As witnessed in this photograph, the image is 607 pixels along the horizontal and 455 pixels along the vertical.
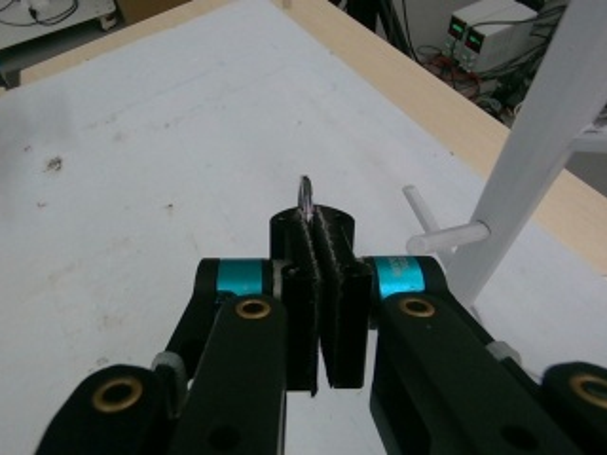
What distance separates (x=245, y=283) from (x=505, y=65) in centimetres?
169.7

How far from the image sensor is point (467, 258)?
0.657 ft

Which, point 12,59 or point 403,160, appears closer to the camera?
point 403,160

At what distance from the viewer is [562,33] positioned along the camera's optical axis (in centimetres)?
11.7

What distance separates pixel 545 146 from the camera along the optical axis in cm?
13.8

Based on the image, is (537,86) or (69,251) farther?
(69,251)

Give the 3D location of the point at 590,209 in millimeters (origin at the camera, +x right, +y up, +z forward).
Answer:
(233, 15, 358)

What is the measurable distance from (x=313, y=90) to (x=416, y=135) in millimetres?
124

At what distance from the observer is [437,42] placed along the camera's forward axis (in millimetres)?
1607

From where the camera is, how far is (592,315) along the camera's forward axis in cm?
28.6

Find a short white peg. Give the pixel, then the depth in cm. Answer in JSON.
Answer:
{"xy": [444, 236], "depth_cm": 16.1}

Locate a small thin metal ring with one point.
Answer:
[306, 194]

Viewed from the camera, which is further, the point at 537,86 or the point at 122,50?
the point at 122,50

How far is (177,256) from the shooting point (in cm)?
33.9

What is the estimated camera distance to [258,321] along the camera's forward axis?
0.07 meters

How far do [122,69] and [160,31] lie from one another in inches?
4.14

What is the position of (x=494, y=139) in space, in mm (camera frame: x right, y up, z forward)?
(179, 83, 406)

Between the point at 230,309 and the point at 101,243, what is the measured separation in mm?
328

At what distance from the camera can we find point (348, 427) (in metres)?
0.26
